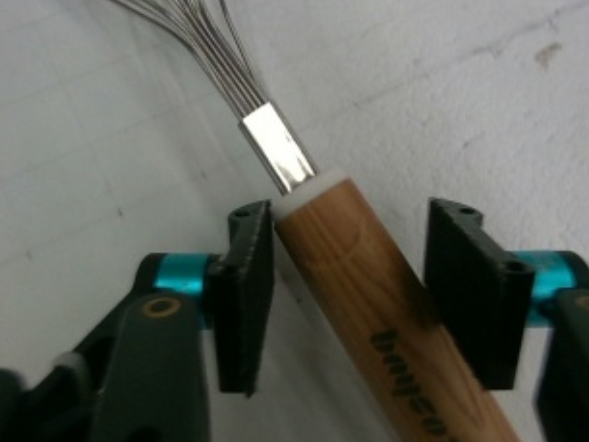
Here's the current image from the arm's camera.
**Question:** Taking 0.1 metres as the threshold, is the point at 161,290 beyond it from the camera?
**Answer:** Nope

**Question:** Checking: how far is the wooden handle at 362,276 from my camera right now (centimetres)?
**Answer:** 9.1 centimetres

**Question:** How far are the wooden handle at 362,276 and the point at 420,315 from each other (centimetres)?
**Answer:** 1.6 centimetres

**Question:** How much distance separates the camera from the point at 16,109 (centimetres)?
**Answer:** 11.3 centimetres

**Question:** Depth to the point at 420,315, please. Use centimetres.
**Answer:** 8.0 centimetres

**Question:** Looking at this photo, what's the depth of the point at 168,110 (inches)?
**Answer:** 4.6 inches

